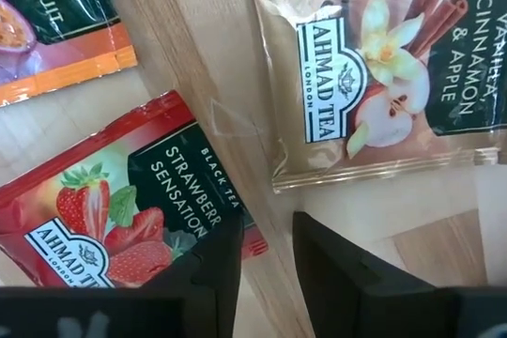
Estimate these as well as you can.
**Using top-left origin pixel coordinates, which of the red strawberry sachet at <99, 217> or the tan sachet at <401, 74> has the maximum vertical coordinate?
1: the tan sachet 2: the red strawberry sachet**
2

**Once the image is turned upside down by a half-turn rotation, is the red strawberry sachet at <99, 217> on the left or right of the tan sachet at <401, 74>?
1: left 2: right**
2

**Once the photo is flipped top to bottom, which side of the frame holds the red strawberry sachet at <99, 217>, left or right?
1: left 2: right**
1

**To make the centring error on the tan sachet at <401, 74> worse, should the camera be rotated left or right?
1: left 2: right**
1

